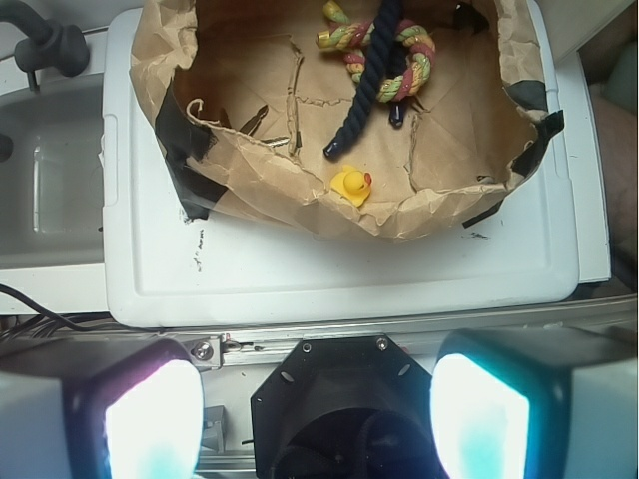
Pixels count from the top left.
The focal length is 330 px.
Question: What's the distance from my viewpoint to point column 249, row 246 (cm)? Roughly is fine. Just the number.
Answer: 28

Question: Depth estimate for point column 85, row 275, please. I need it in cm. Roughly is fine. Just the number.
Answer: 29

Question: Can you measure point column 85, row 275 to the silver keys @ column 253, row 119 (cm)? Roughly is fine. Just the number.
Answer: 21

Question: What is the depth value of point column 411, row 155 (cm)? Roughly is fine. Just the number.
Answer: 28

